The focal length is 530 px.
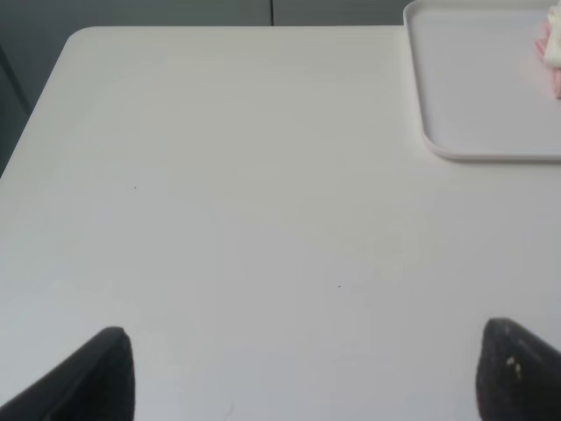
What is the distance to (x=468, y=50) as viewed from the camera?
618 millimetres

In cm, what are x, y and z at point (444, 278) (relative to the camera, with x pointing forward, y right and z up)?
(43.0, 13.2, -5.6)

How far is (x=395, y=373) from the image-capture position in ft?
1.25

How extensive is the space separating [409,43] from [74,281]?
43.7cm

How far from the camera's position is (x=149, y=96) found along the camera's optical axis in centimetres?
57.7

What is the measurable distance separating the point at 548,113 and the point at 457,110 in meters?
0.09

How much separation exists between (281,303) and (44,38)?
558 millimetres

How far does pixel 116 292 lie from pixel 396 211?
0.25m

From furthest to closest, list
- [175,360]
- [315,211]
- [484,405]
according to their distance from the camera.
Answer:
[315,211]
[175,360]
[484,405]

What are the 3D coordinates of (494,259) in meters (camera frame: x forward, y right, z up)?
(0.441, 0.176, -0.041)

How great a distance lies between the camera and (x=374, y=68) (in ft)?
1.98

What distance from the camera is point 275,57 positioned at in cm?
61.9

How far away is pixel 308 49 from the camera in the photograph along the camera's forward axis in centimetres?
62.8

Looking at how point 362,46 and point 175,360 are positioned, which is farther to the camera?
point 362,46

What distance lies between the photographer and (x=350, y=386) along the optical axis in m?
0.38

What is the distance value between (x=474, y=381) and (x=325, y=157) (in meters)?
0.24

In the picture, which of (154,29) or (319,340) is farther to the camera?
(154,29)

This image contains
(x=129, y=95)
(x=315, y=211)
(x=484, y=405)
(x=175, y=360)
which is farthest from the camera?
(x=129, y=95)

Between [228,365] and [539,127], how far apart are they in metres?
0.38

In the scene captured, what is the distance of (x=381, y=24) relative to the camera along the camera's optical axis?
2.274 ft

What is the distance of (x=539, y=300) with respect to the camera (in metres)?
0.42

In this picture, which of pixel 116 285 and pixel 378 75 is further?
pixel 378 75

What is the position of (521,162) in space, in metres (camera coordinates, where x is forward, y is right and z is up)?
(0.510, 0.229, 0.043)
